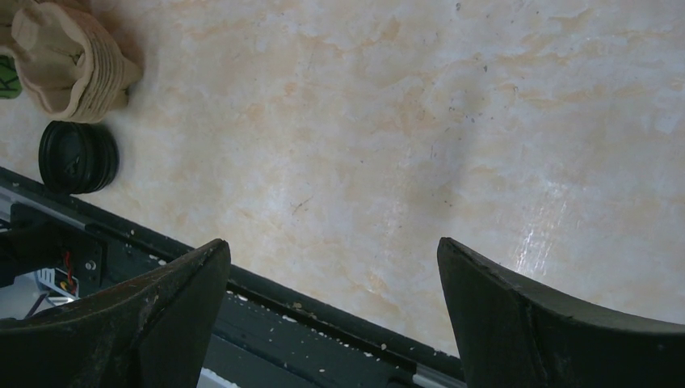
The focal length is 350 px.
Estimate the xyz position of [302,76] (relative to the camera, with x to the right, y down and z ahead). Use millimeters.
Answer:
(-40, -119, 346)

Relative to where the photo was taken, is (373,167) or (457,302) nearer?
(457,302)

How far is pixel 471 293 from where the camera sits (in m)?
0.112

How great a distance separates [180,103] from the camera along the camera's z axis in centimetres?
40.3

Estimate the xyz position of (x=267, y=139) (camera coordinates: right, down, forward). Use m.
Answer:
(-0.079, -0.060, 0.370)

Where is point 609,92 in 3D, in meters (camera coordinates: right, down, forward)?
(0.202, -0.078, 0.261)

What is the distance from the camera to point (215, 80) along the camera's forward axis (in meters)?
0.382

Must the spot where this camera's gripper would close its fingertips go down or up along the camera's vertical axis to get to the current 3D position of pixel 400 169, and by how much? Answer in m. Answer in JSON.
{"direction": "up", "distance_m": 0.046}

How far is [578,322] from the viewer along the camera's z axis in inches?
2.56

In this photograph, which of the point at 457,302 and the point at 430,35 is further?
the point at 430,35

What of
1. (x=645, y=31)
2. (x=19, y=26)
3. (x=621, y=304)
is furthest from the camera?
(x=19, y=26)

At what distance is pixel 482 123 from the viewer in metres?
0.295

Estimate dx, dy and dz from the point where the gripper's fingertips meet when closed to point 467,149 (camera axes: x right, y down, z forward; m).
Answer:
(0.112, -0.061, 0.153)

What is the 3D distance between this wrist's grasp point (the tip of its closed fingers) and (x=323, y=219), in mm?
212

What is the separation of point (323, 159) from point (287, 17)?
0.474ft

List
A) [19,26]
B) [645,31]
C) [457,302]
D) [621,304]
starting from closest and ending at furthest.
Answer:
[457,302] < [645,31] < [621,304] < [19,26]

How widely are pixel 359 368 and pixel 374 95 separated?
0.914ft

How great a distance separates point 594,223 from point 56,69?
1.855 feet

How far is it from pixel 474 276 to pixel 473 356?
0.026m

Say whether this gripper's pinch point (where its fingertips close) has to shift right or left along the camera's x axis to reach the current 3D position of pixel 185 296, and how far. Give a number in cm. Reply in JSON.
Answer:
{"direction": "left", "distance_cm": 4.4}

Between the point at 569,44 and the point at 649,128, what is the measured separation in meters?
0.085

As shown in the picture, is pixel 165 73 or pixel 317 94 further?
pixel 165 73

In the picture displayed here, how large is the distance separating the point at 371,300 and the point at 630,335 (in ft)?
1.031

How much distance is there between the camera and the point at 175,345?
99 millimetres

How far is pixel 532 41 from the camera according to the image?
274mm

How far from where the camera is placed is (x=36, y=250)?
46.7 cm

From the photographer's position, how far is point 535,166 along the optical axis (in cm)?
28.5
